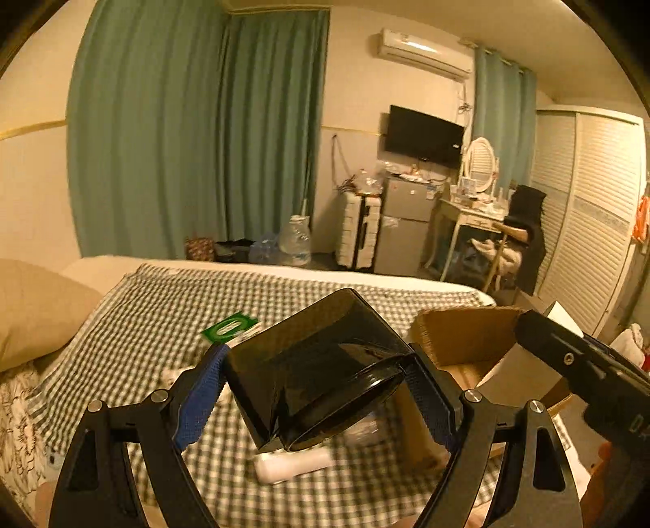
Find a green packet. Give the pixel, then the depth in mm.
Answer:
[230, 327], 402 mm

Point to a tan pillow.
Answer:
(37, 309)

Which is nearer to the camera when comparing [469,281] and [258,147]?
[469,281]

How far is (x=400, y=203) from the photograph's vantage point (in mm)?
1749

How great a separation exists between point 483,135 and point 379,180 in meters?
1.23

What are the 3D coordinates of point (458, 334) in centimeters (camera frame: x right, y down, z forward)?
(26.2, 10.2, 39.5)

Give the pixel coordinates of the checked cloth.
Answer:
(163, 301)

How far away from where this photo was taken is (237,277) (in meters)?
0.65

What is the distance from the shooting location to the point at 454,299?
2.096ft

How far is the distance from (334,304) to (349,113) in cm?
220.1

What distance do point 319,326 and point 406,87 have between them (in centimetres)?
236.5

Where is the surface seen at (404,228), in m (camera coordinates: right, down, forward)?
(0.691, -0.387, 1.832)

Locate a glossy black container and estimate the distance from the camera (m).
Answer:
(325, 349), 0.096 m

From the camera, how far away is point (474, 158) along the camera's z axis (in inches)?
69.36

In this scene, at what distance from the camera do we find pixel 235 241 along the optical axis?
2.36 meters

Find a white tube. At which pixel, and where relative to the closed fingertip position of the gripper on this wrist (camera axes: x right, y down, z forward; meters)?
(293, 465), offset (-0.028, 0.211, 0.130)

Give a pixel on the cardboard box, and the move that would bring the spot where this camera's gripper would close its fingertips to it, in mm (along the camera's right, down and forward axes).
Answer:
(459, 329), offset (261, 57, 260)

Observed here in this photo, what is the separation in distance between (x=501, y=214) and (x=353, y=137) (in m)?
1.48

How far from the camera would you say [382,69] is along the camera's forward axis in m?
1.53

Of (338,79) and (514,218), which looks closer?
(514,218)

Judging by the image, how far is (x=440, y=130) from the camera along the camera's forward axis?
1.70m

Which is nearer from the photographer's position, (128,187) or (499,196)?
(128,187)

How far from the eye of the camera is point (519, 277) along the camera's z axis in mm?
1266
